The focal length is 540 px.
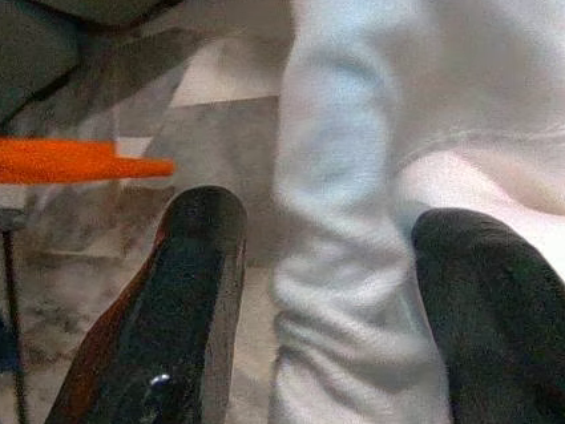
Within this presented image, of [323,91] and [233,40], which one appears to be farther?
[233,40]

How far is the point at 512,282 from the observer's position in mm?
67

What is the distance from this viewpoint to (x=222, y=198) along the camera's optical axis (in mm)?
88

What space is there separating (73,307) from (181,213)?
1063 mm

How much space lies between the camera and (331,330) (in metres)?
0.07

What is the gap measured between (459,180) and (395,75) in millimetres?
33

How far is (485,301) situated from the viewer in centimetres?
6.8

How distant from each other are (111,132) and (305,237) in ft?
3.53

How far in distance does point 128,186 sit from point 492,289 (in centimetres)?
101.8

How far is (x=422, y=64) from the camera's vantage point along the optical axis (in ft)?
0.31

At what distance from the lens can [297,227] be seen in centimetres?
7.7

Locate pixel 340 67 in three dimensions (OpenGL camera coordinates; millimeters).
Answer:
(9, 21, -78)

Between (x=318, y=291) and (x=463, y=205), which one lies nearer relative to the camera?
(x=318, y=291)

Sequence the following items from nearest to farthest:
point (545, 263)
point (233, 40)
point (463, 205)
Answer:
point (545, 263)
point (463, 205)
point (233, 40)

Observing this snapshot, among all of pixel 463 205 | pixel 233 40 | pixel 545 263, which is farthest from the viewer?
pixel 233 40

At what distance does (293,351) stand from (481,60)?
0.07 m

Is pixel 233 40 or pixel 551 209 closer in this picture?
pixel 551 209

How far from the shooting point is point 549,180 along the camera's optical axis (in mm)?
120

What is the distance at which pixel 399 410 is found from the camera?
7.5cm

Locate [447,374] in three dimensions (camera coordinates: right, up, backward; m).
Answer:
(0.023, -0.023, -0.076)

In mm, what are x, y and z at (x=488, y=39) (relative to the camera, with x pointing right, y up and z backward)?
(40, 33, -102)

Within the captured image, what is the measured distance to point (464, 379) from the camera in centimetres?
7.3

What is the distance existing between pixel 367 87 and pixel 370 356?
39 millimetres
